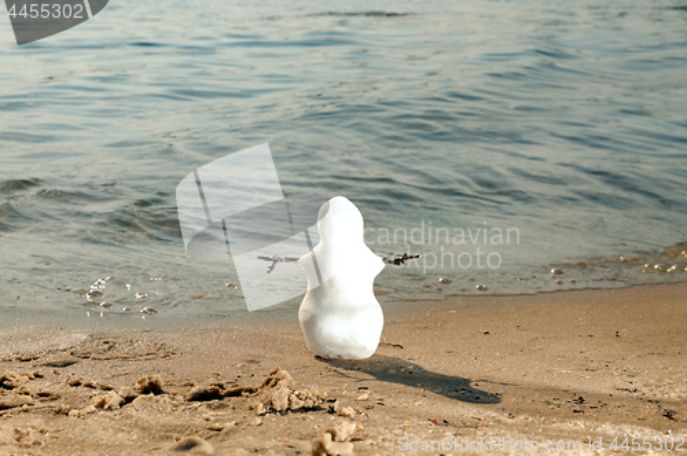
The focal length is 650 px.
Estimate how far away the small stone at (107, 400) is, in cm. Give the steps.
Edges: (90, 403), (123, 398)
True size ≈ 11.1 cm
Apparent size = √((123 - 90)² + (403 - 398)²) = 33 px
Depth = focal length · true size / apparent size = 650 · 11.1 / 33 = 218.6 cm
